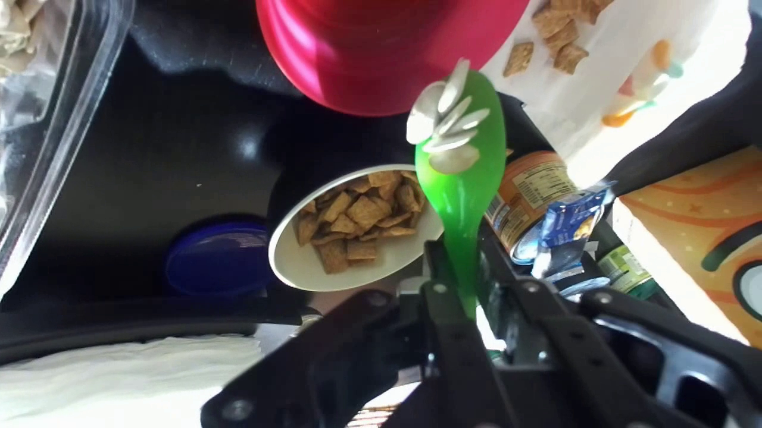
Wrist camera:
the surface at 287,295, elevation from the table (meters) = 0.016
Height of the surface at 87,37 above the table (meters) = 0.075
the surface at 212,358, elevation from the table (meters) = 0.056
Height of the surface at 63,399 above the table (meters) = 0.063
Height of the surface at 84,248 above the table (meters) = 0.000
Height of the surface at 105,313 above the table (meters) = 0.020
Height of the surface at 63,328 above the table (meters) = 0.030
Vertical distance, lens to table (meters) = 0.208
